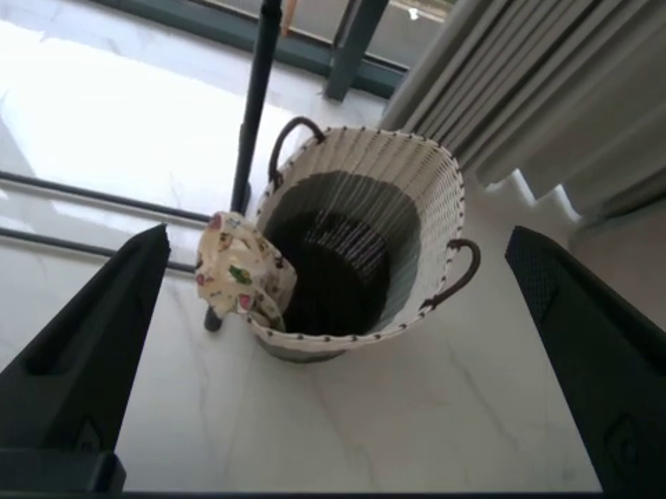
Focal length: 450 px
straight-line distance point x=385, y=207 to point x=358, y=392 (metres): 0.48
point x=385, y=207 vs point x=661, y=302 farther: point x=661, y=302
depth of point x=358, y=392 (metres): 1.16
farther item, point x=286, y=75 vs point x=434, y=405: point x=286, y=75
point x=286, y=75 → point x=434, y=405 length (metres): 1.09
